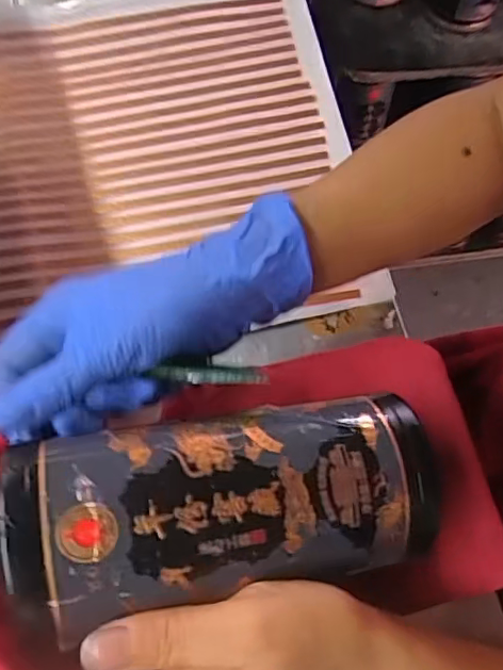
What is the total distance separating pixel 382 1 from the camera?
61.8cm

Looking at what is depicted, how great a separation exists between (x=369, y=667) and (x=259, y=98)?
0.390 m

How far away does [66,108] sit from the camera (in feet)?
1.565

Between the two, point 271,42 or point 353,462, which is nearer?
point 353,462

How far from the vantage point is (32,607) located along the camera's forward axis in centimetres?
21.9

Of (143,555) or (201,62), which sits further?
(201,62)

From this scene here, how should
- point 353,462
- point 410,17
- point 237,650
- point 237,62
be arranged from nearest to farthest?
point 237,650
point 353,462
point 237,62
point 410,17

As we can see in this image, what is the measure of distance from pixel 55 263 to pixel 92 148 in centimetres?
9.2

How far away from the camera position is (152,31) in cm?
49.6

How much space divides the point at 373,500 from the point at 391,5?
0.562m

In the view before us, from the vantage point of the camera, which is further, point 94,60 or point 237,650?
point 94,60

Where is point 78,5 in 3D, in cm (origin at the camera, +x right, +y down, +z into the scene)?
(-12.6, -24.8, 50.3)

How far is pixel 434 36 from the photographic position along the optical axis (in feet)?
2.000

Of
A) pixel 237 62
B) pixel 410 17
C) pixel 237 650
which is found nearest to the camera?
pixel 237 650

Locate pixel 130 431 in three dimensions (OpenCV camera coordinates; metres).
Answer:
(-0.046, 0.039, 0.243)

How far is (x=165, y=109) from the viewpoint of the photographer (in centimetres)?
47.0

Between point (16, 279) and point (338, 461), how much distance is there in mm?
280

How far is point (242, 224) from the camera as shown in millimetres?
287

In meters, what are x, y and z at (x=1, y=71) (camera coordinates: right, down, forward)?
(-0.181, -0.193, 0.496)

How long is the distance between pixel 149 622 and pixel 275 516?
57 mm

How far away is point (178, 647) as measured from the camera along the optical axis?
20.4 cm

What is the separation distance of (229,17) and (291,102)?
9.1cm

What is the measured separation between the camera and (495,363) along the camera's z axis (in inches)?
17.78
